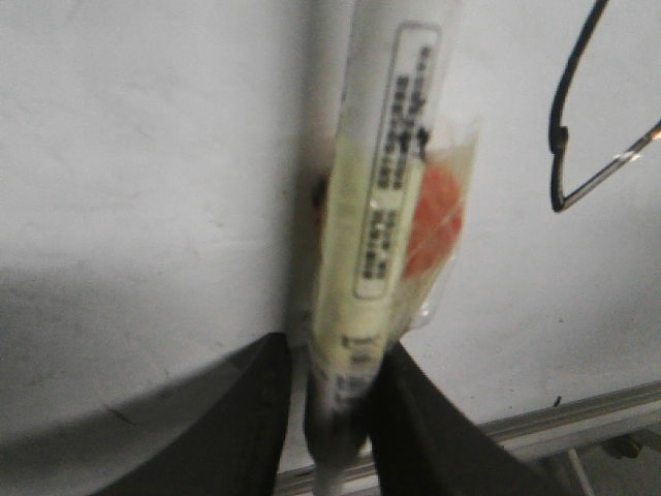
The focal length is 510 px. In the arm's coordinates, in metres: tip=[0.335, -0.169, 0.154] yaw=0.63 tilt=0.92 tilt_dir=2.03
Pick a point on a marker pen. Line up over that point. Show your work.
Marker pen: pixel (383, 226)
Spot straight below the gripper: (329, 372)
Error right in the picture ≈ -0.003 m
Error up in the picture ≈ 0.012 m
Picture right, in the arm's axes = (cos(yaw), sin(yaw)) = (cos(0.63), sin(0.63)) = (0.808, 0.589)
Picture up, in the arm's axes = (-sin(yaw), cos(yaw)) = (-0.589, 0.808)
Move = error right × picture right + error up × picture up = -0.003 × (0.808, 0.589) + 0.012 × (-0.589, 0.808) = (-0.009, 0.008) m
New position = tip + move = (0.335, -0.169) + (-0.009, 0.008) = (0.326, -0.161) m
Distance to move = √((-0.009)² + 0.008²) = 0.012 m
Lined up to begin with (within 0.02 m)? 0.012 < 0.02, so yes
